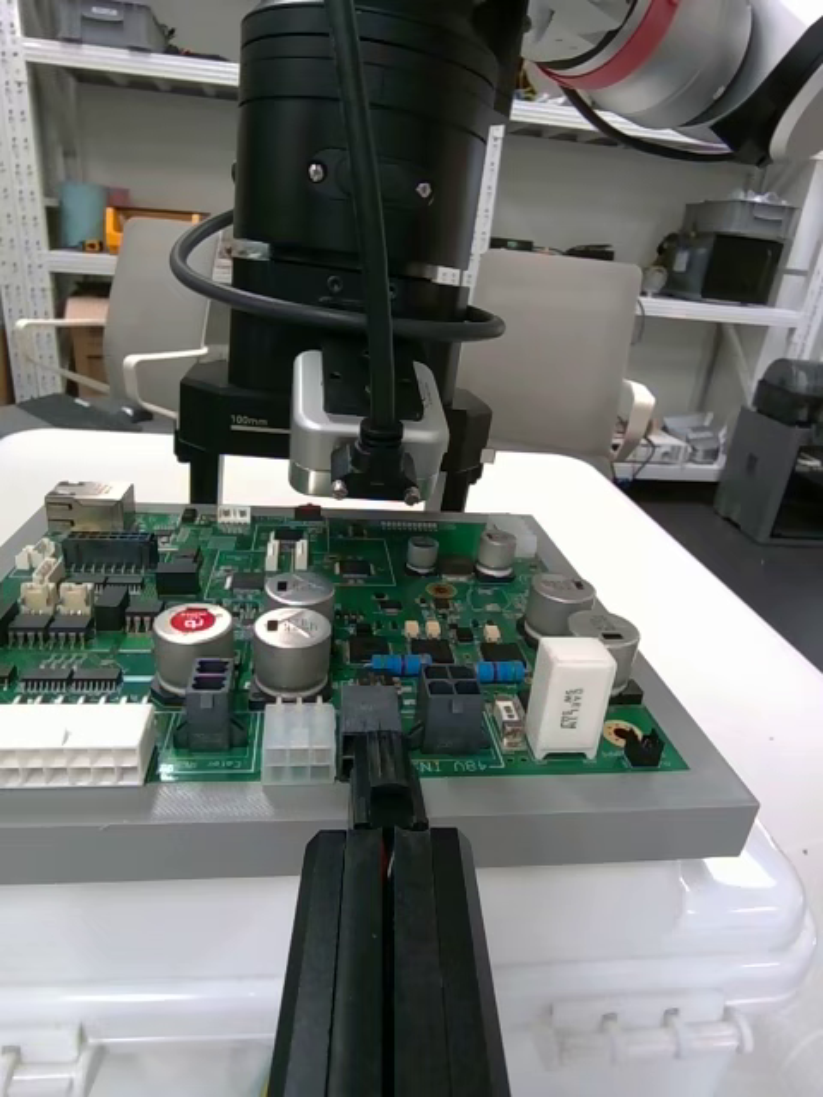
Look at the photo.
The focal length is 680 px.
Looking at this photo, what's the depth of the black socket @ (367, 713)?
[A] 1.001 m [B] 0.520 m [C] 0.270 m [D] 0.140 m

[D]

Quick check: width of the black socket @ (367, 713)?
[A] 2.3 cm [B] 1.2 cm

[B]

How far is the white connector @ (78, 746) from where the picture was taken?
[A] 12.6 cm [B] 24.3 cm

[A]

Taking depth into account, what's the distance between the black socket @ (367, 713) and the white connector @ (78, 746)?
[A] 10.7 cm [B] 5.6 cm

[B]

